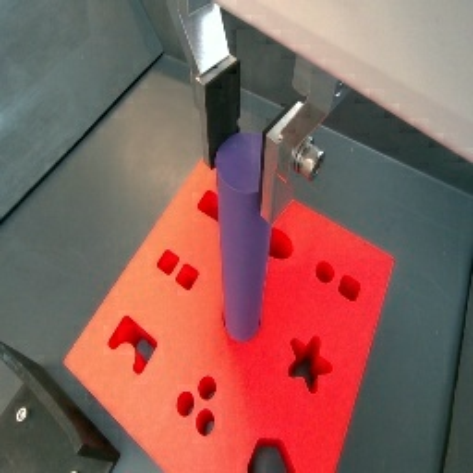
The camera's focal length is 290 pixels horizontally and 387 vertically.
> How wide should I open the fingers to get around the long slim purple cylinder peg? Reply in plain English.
My estimate is 1.1 inches.
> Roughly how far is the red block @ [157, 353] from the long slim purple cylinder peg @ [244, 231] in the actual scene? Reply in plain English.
approx 5.8 inches
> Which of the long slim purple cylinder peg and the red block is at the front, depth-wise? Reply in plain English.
The nearer one is the long slim purple cylinder peg.
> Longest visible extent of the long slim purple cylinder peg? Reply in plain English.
Approximately 5.5 inches.
